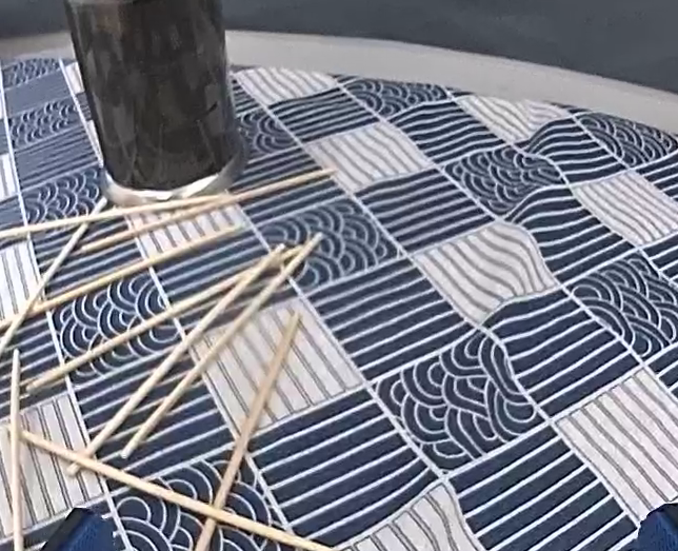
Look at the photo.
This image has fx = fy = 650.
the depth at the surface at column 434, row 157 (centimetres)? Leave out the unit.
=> 49.2
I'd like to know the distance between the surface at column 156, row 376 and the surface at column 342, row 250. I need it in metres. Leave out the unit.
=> 0.145
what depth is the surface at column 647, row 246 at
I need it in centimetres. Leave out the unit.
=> 41.4
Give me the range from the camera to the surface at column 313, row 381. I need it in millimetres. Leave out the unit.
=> 344
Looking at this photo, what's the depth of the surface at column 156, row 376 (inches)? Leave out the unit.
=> 13.4
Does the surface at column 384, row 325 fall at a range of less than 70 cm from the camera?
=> yes
